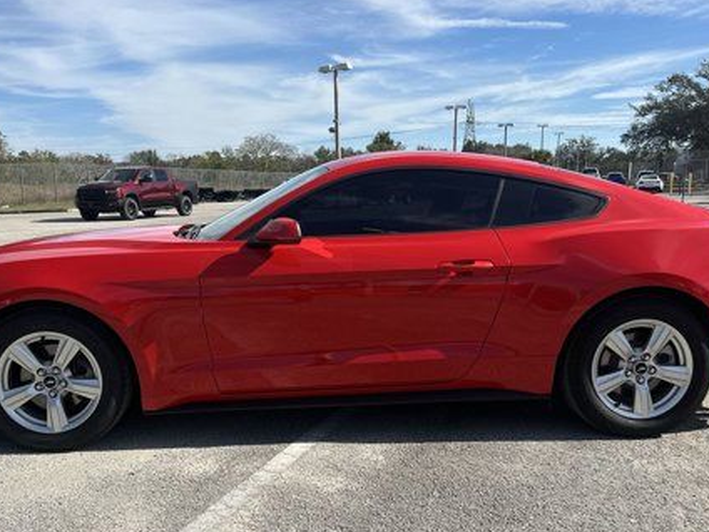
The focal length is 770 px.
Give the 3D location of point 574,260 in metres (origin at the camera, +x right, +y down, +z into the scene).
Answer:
(1.13, -0.03, 4.03)

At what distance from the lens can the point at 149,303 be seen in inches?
151

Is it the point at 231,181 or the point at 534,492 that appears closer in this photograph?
the point at 534,492

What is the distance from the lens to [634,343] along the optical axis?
4143 mm

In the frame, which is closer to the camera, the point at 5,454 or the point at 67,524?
the point at 67,524

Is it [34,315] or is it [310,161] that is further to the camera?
[310,161]

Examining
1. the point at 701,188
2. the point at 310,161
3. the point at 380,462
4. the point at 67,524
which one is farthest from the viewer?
the point at 310,161

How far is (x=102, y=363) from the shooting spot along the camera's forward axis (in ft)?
12.7

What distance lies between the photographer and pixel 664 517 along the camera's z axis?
127 inches

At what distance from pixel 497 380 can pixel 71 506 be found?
2.20m

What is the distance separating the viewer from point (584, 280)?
4.01 meters

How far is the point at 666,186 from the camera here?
60357 mm

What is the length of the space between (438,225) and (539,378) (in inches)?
38.3

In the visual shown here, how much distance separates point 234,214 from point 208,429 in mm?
1224

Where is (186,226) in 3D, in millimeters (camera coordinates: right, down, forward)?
(-1079, -250, 4942)

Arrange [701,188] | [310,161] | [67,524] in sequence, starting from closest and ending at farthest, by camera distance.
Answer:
[67,524]
[701,188]
[310,161]

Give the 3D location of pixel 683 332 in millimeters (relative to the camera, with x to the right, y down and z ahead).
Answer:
(1727, 351, 4112)

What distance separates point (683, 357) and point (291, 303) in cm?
209

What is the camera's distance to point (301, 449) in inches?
156

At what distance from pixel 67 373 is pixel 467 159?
2.41 metres

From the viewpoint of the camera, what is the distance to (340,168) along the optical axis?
13.9 feet

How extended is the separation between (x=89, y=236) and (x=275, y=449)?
1.70 metres

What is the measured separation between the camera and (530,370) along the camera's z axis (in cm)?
408
